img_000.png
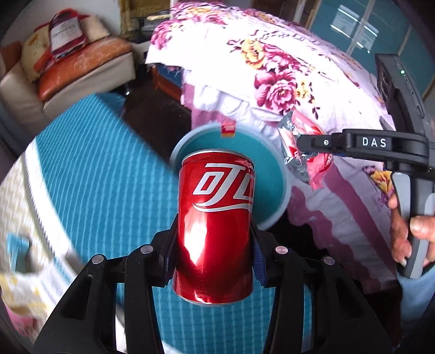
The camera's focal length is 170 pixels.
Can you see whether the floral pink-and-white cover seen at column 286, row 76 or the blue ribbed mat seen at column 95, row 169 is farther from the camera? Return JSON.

{"answer": "floral pink-and-white cover"}

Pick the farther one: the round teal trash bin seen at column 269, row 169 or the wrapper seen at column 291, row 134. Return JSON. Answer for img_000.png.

{"answer": "round teal trash bin"}

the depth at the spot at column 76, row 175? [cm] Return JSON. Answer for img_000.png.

{"answer_cm": 20.3}

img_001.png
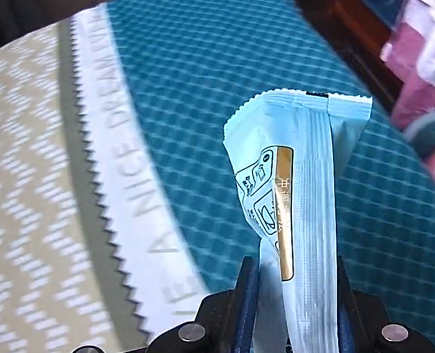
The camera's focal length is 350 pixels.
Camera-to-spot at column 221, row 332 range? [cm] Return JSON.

{"answer_cm": 8.1}

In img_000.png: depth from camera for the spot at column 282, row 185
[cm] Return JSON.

{"answer_cm": 32.1}

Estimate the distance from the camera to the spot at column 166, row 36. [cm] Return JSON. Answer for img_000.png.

{"answer_cm": 44.2}

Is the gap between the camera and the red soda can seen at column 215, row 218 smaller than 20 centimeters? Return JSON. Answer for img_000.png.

{"answer": true}

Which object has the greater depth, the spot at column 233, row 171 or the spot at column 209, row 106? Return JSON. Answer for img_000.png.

{"answer": "spot at column 209, row 106"}

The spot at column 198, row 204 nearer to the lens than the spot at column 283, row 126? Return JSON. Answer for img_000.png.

{"answer": true}

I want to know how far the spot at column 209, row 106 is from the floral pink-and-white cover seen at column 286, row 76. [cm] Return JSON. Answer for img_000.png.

{"answer_cm": 26.8}

